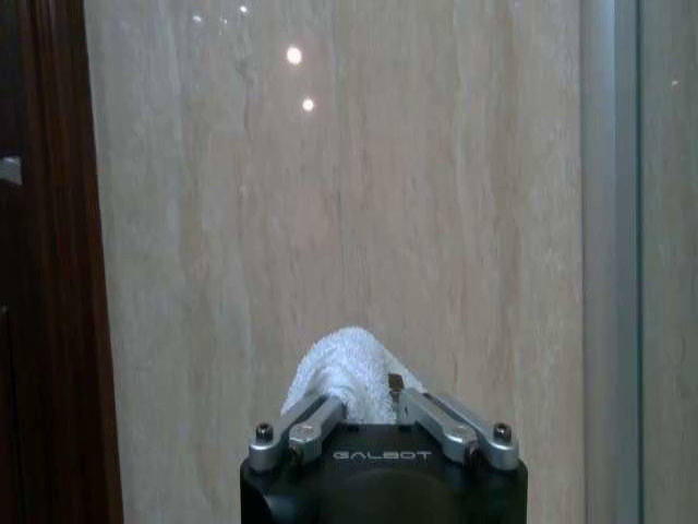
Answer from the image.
the surface at (340,72) range from camera	35.7 centimeters.
the surface at (473,154) distance from viewpoint	36.6 centimeters.
camera depth of the surface at (603,198)	35.2 centimeters.
est. distance the surface at (603,198) to the surface at (41,270)	55.2 centimeters.
the surface at (340,72) → the surface at (473,154) length	15.1 centimeters.
depth to the surface at (41,270)	33.4 centimeters.
